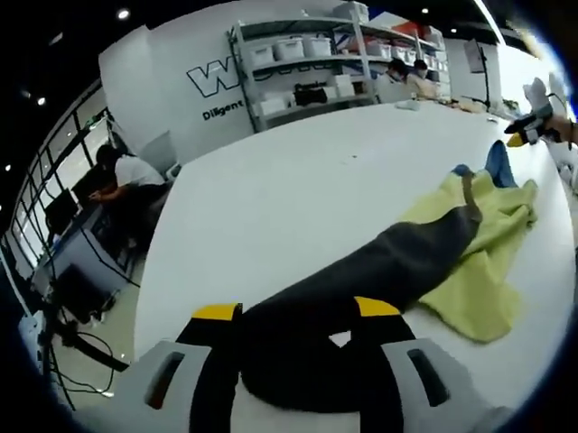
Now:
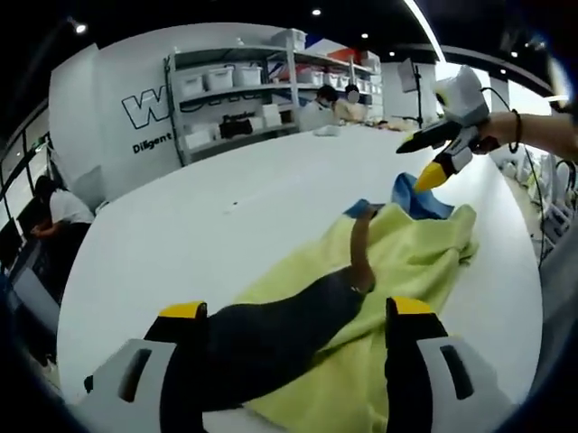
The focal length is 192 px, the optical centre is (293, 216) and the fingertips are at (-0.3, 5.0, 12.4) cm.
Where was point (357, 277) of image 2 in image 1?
[472, 212]
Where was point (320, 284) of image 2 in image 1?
[453, 212]
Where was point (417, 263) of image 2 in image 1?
[503, 212]
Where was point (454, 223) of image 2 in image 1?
[525, 189]
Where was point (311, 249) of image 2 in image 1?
[434, 194]
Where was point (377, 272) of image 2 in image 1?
[482, 212]
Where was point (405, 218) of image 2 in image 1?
[490, 184]
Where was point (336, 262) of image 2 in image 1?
[458, 201]
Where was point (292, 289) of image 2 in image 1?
[435, 215]
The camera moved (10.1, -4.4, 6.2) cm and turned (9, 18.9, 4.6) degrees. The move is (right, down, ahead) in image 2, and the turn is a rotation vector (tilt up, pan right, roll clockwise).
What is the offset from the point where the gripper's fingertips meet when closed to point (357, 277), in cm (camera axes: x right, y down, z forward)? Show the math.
Same point in image 1: (472, 212)
Lens distortion: too large to triangulate
Depth by eye ≈ 16.4 cm
Right of the camera ≈ 5.9 cm
Down from the camera ≈ 5.6 cm
Offset = (right, down, depth) − fingertips = (5.9, 5.6, 16.4) − (-0.3, 5.0, 12.4) = (6.2, 0.6, 4.0) cm
Would closing now pinch that exact spot? no
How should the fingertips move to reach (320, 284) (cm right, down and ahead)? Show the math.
Same point in image 1: (453, 212)
Lens distortion: too large to triangulate
Depth by eye ≈ 16.1 cm
Right of the camera ≈ 2.4 cm
Down from the camera ≈ 6.0 cm
Offset = (right, down, depth) − fingertips = (2.4, 6.0, 16.1) − (-0.3, 5.0, 12.4) = (2.7, 1.0, 3.7) cm
Would closing now pinch that exact spot? no
